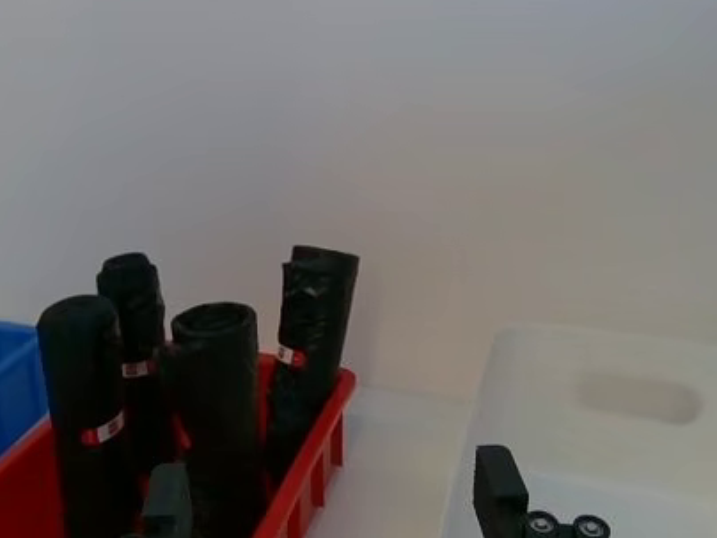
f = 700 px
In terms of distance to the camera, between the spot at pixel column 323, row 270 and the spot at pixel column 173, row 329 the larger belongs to the spot at pixel column 323, row 270.
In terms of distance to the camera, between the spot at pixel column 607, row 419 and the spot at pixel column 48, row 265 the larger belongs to the spot at pixel column 48, row 265.
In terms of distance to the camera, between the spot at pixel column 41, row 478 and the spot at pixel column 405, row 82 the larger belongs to the spot at pixel column 405, row 82.
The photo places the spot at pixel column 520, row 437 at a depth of 50.7 cm.
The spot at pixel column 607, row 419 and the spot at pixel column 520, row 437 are 6.0 cm apart.
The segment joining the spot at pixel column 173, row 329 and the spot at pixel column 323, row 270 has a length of 12.4 cm.
